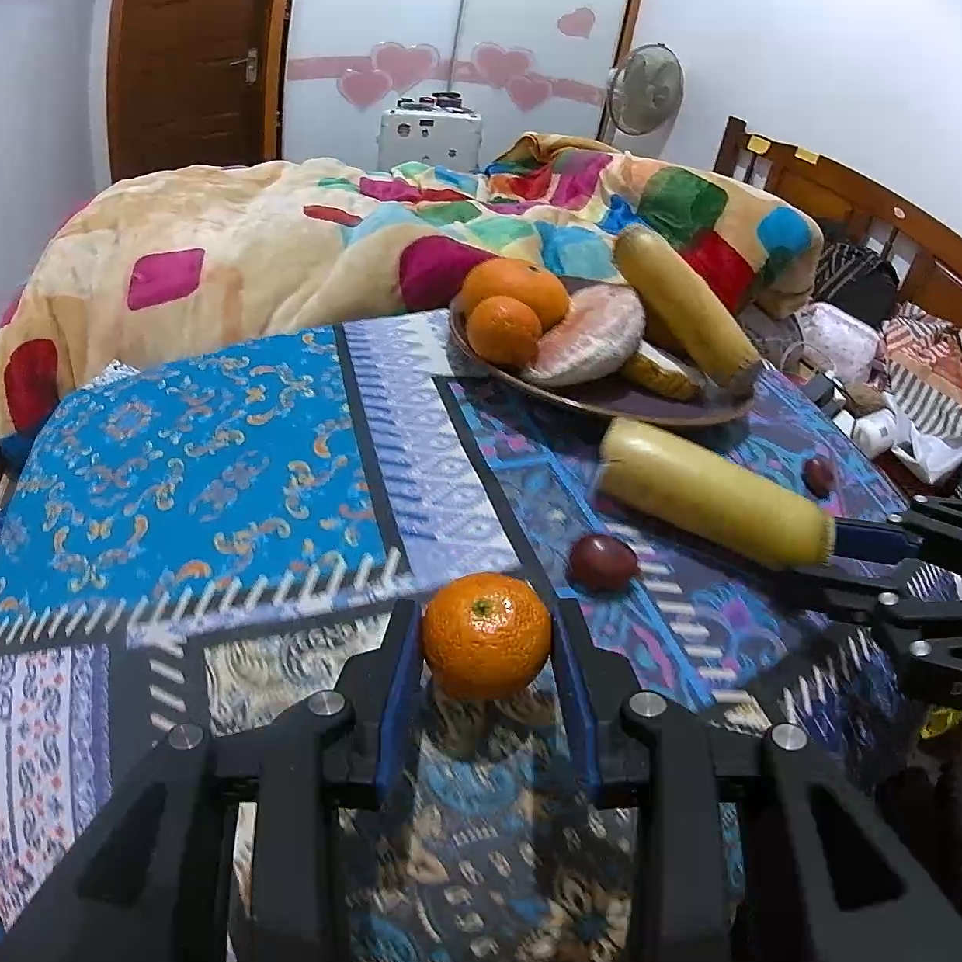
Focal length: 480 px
> If pixels are streamed from the bottom row upward, does the peeled pomelo wedge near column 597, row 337 arrive after the dark red fruit near column 602, row 561?
Yes
> Reading the image from its top edge downward, does the dark red fruit near column 602, row 561 come after the peeled pomelo wedge?
Yes
